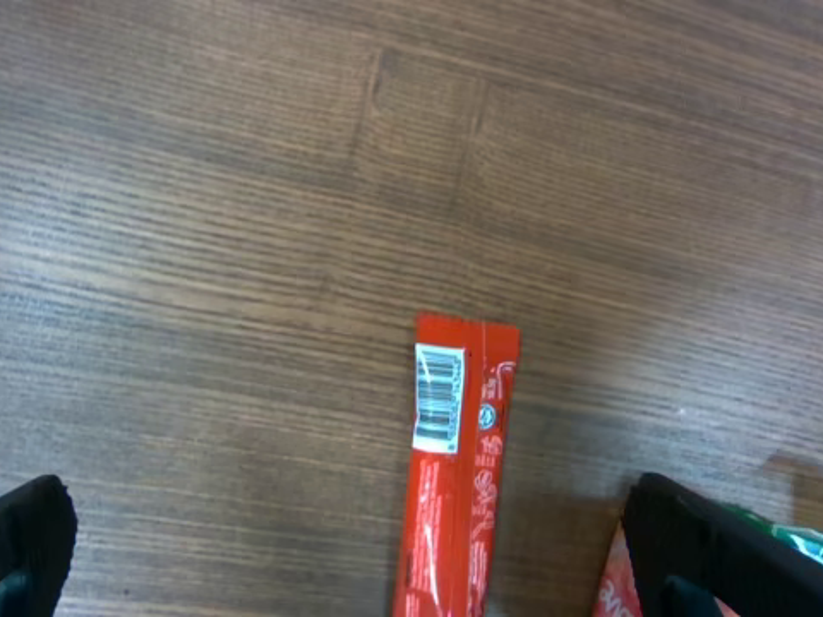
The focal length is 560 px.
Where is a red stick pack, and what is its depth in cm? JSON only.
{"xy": [467, 350], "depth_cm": 17.8}
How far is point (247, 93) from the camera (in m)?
0.170
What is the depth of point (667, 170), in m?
0.194
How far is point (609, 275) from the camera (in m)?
0.191
